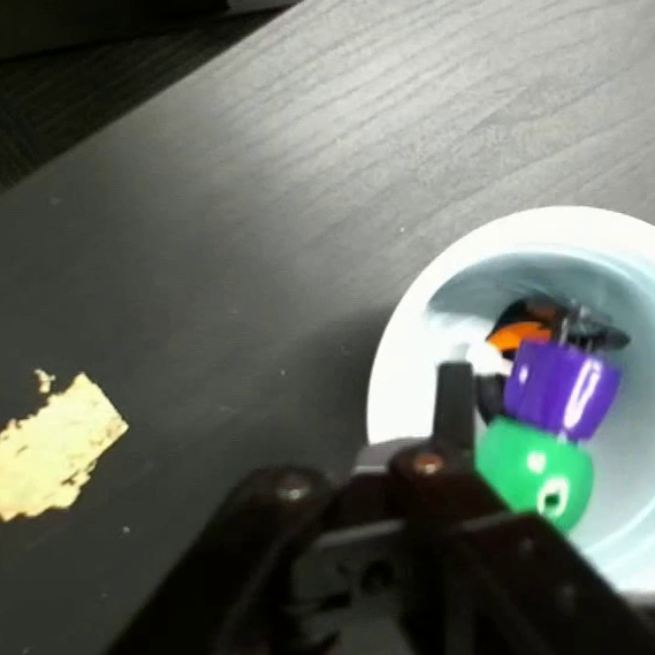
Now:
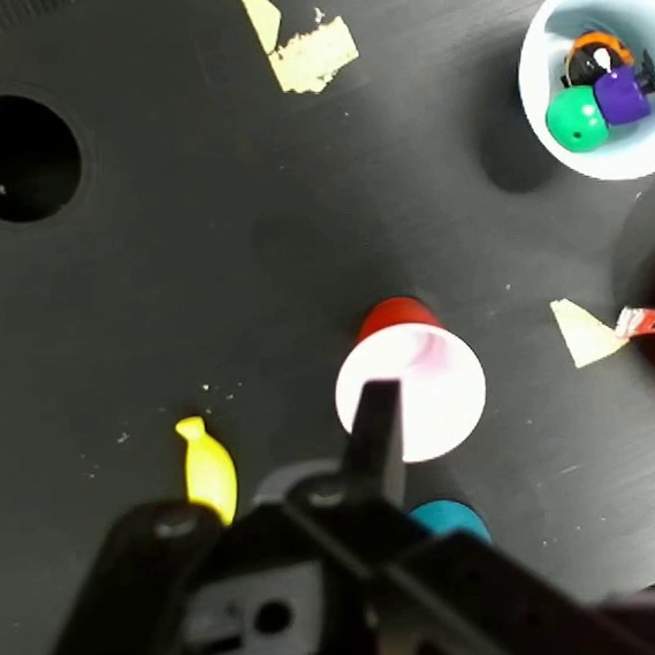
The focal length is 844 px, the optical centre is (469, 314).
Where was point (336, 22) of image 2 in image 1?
[78, 385]
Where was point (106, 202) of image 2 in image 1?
out of view
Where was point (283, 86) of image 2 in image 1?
[3, 512]
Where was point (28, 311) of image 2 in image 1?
out of view
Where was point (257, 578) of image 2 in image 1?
on the gripper
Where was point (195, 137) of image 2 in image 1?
out of view
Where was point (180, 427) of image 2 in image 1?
out of view
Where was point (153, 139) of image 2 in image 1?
out of view
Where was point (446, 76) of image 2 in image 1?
[286, 423]
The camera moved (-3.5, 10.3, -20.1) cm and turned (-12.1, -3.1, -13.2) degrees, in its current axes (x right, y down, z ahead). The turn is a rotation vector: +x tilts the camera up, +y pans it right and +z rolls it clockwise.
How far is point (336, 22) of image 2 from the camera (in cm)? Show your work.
Same point in image 1: (78, 385)
Lens distortion: small
With the camera's turn undone = (78, 385) rotated by (12.1, 3.1, 13.2) degrees = (141, 122)
Disparity in x = 141 - 336 = -195 px
Pixels from centre = 141 - 469 = -328 px
Depth = (focal length * move right - pixels from centre * move ahead) / disparity = (844 * (-3.5) - (-328) * (-20.1)) / (-195) = (-2954 - 6592.8) / (-195) = -9546.8 / (-195) = 49.0 cm
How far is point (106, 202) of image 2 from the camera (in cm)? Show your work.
Same point in image 1: out of view, so can't triangulate
Estimated depth ~ 49.9 cm
